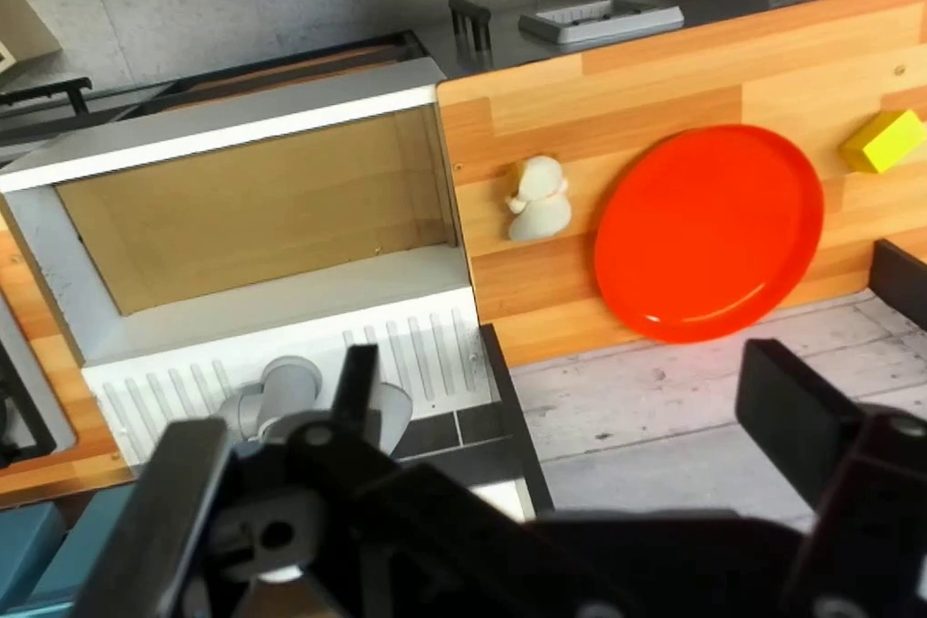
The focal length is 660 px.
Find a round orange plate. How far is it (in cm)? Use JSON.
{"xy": [707, 232], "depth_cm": 54.6}
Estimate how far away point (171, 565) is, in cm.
7.7
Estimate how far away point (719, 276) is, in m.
0.562
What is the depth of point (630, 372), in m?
0.551
